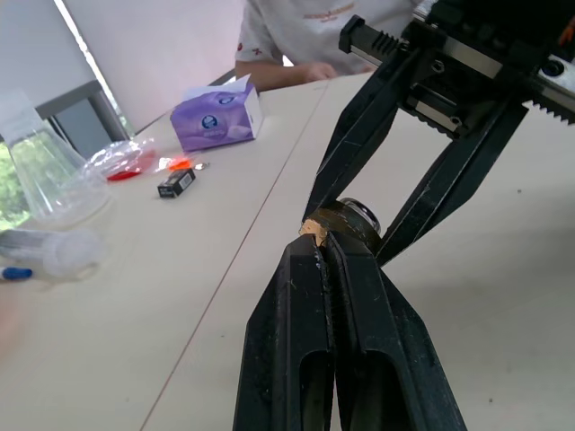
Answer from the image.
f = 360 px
Find the depth of pixel (101, 88).
=> 92.3 cm
Depth to the person at (306, 35), please.
=> 87.1 cm
Of the padlock at (352, 218) and pixel (325, 73), which has the smaller depth?
=> the padlock at (352, 218)
How much farther from the camera is pixel (16, 260) than pixel (352, 153)?
=> 25.8 cm
